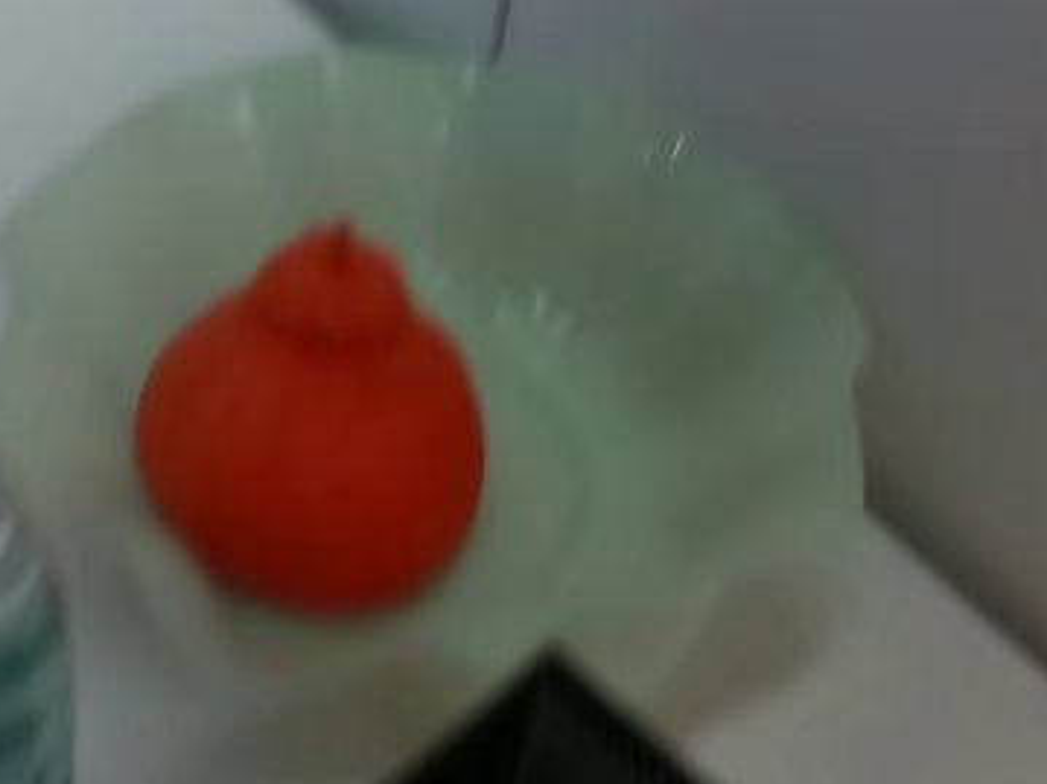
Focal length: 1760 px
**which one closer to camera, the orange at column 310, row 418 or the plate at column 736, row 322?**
The orange.

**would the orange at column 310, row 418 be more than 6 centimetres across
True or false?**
True.

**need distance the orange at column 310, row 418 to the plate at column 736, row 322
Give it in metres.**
0.134 metres.

